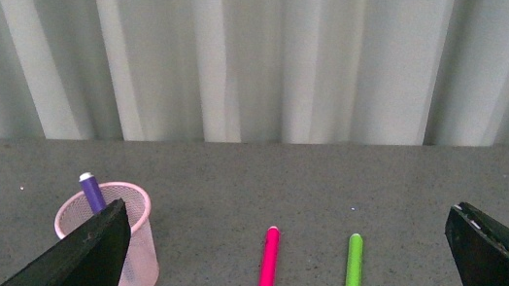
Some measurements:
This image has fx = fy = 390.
The purple pen located at (90, 189): left or right of the hand? Tell me briefly. -> Should be left.
Where's the green marker relative to you, gripper frame, all three ways in mm? Answer in a sentence. -> The green marker is 105 mm right, 268 mm down and 214 mm forward.
Would you say the pink cup is left or right of the gripper? Tell me briefly. -> Left, judging by the image.
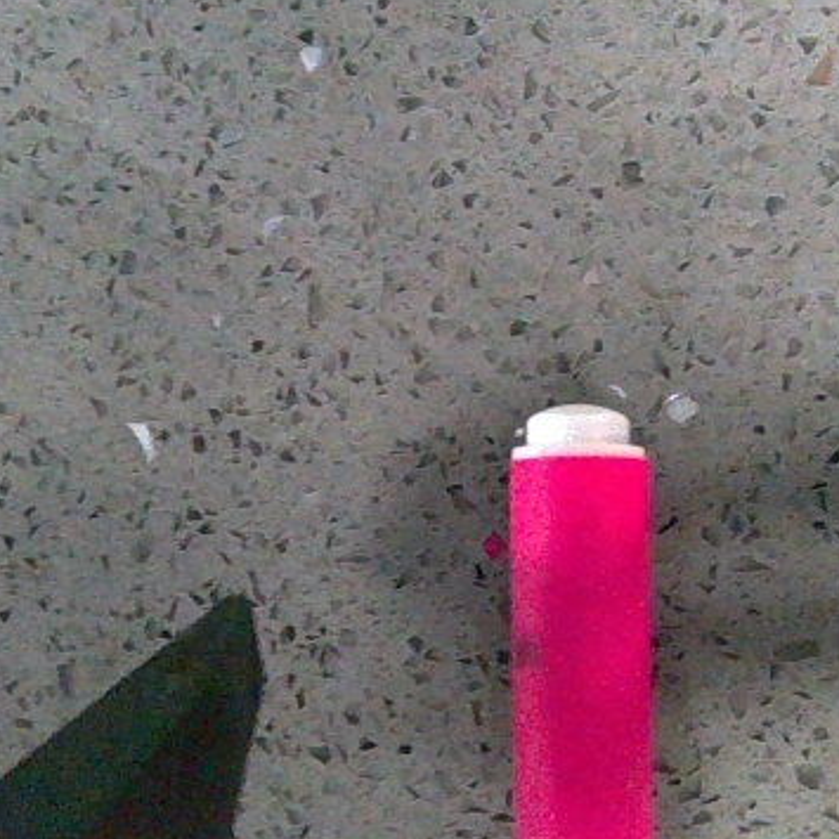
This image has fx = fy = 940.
Where's the pink pen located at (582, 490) relative to you, gripper frame, all three ways in mm? Answer in a sentence. -> The pink pen is 0 mm left, 13 mm up and 7 mm forward.
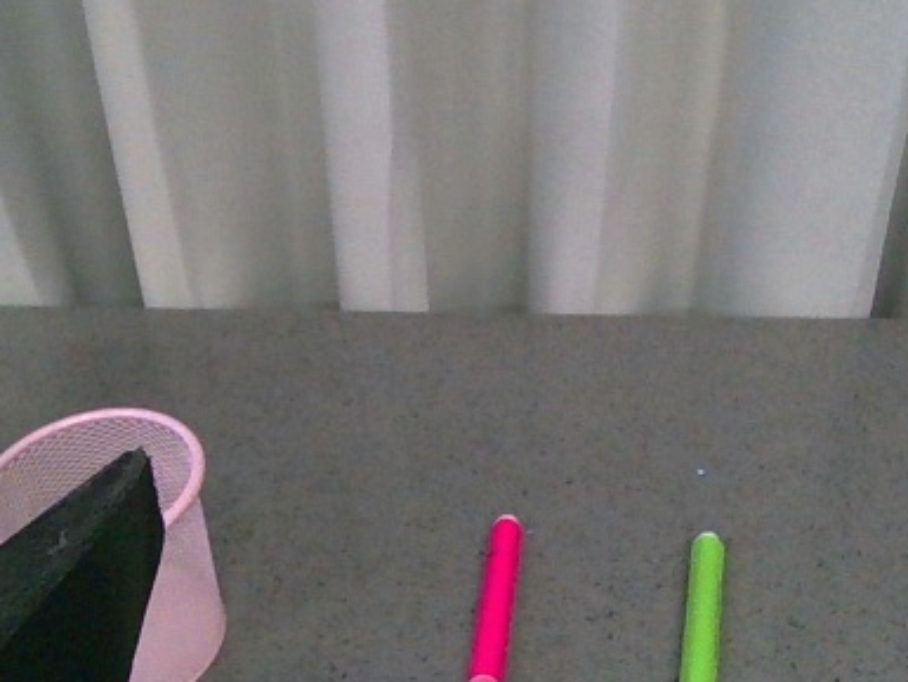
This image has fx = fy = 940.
Where's the green marker relative to you, gripper frame, all three ways in mm? Answer in a sentence. -> The green marker is 111 mm right, 270 mm down and 243 mm forward.
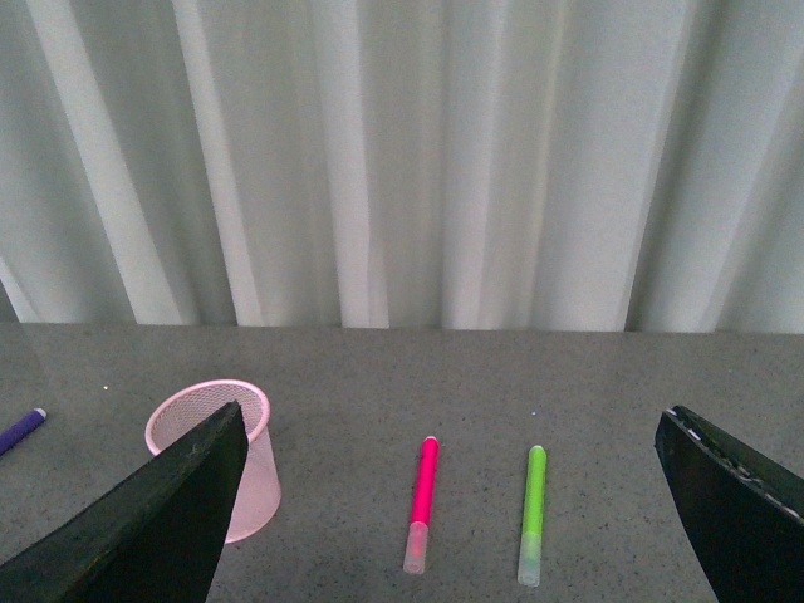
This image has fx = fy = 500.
Where's the green marker relative to you, gripper frame, all three ways in mm? Answer in a sentence. -> The green marker is 83 mm right, 275 mm down and 138 mm forward.
